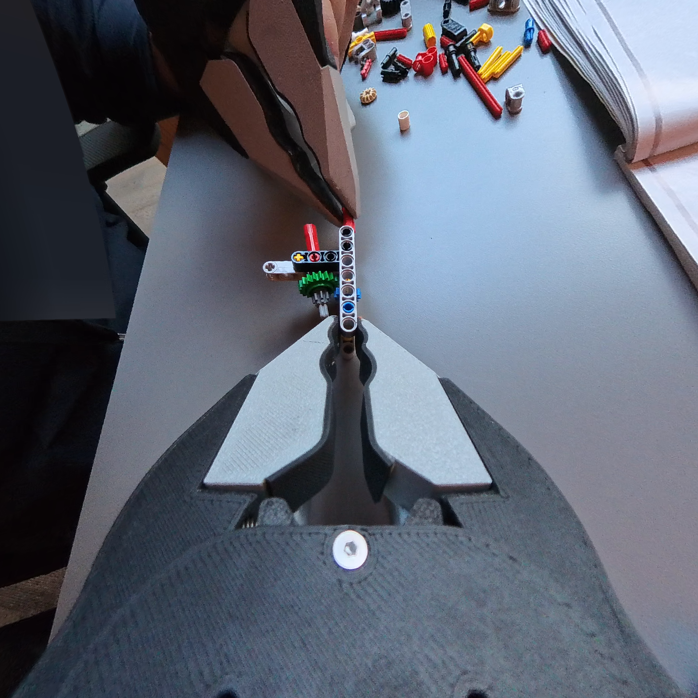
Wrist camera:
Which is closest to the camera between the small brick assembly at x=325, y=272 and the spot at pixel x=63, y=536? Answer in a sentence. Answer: Between the small brick assembly at x=325, y=272 and the spot at pixel x=63, y=536, the one closer to the camera is the small brick assembly at x=325, y=272.
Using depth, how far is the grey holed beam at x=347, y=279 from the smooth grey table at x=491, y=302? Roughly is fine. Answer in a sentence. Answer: The straight-line distance between the grey holed beam at x=347, y=279 and the smooth grey table at x=491, y=302 is 0.07 meters.
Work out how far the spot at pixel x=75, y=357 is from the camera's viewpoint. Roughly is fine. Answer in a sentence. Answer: In this image, the depth of the spot at pixel x=75, y=357 is roughly 0.24 meters.
